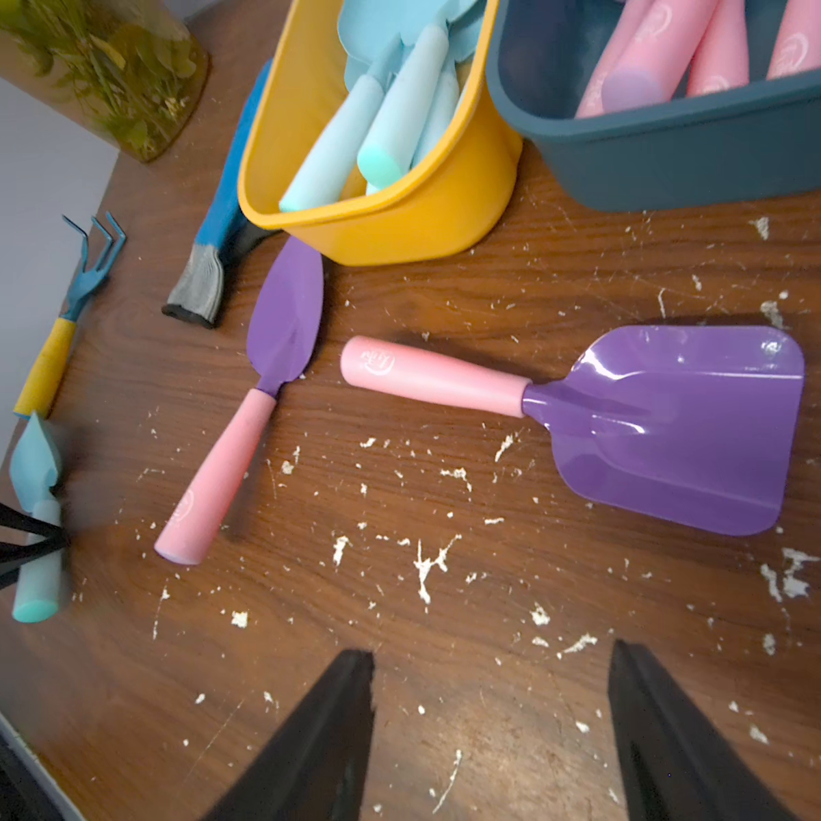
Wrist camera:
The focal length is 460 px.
The off-center distance of the yellow box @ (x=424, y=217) from the gripper centerline is 27 mm left.
The gripper's remaining advance to be level with the yellow box is 179 mm.
